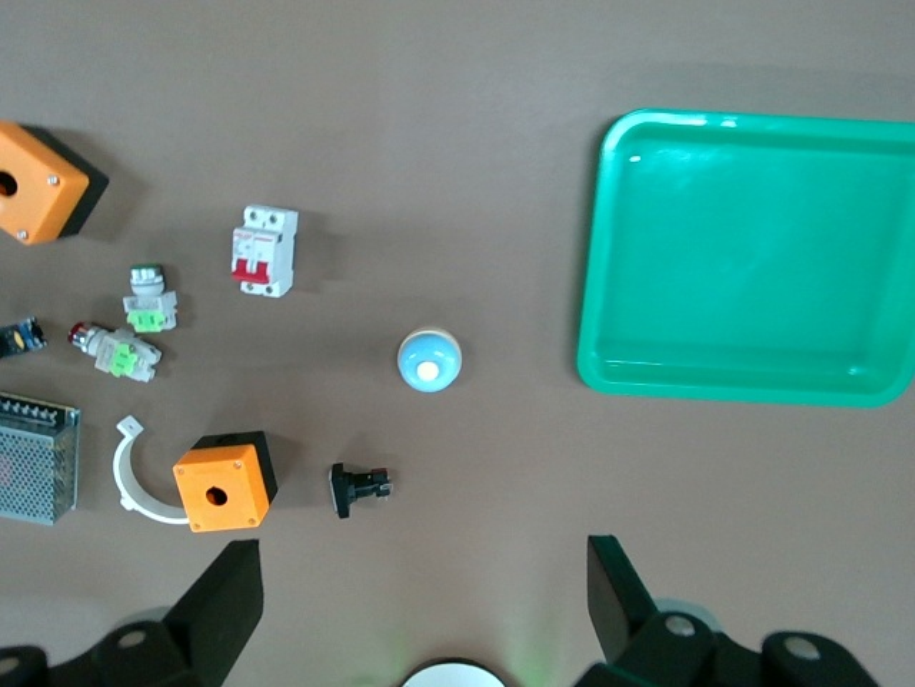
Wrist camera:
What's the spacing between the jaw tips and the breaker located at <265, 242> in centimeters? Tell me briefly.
The gap between the jaw tips and the breaker located at <265, 242> is about 37.8 centimeters.

